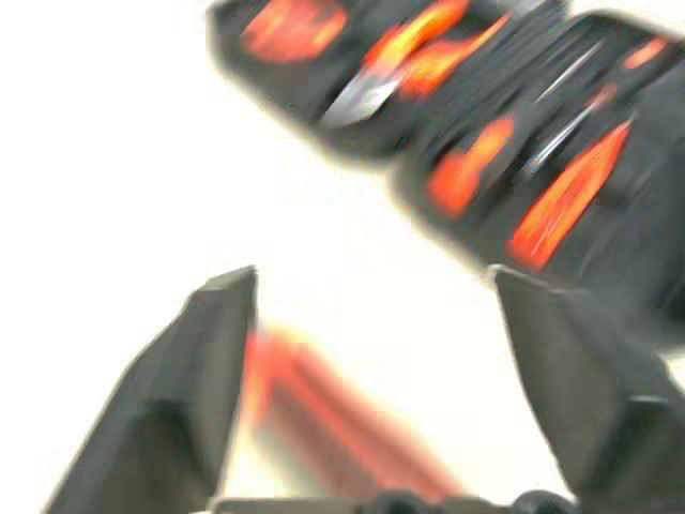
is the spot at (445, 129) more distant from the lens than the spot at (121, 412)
yes

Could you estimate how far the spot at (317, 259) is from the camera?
Its depth is about 0.178 meters.

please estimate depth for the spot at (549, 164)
I'd estimate 0.205 meters.

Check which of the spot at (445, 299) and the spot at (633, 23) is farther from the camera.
Looks like the spot at (633, 23).

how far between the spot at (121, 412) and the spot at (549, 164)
Around 0.208 meters.

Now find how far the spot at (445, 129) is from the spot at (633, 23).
0.195 meters

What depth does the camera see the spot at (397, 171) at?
Approximately 0.192 meters.

